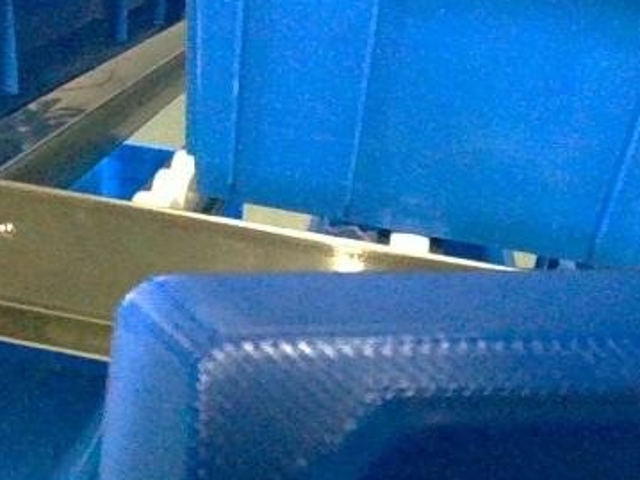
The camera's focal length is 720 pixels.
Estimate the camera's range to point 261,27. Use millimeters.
359 millimeters
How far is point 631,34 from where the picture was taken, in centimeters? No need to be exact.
33 centimeters
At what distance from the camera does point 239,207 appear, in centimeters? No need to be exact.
41 centimeters
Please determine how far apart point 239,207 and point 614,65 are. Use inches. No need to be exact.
8 inches
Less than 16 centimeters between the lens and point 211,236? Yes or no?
no
